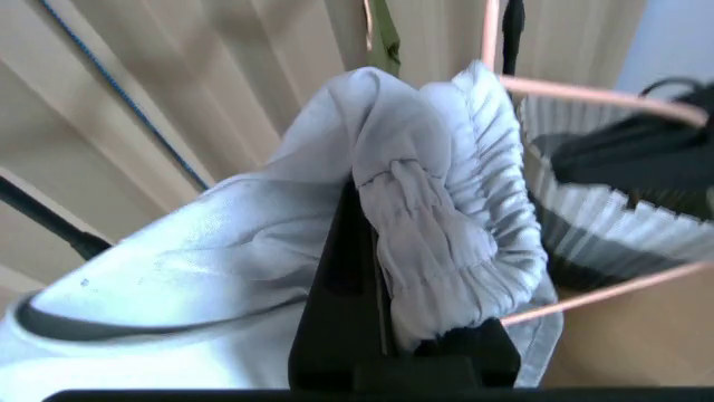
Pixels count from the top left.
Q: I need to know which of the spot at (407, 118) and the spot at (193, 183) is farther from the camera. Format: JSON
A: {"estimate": "spot at (193, 183)"}
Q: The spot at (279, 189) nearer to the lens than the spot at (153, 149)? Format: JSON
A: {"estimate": true}
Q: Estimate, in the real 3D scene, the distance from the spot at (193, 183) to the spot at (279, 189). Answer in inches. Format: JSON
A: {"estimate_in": 30.1}
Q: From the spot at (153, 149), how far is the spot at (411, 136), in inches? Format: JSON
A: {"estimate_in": 29.4}
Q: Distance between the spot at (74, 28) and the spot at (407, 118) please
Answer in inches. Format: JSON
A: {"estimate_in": 25.5}
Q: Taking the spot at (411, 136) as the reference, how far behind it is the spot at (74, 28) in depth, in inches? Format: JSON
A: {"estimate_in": 17.1}
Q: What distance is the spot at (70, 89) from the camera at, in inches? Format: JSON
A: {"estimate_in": 24.2}
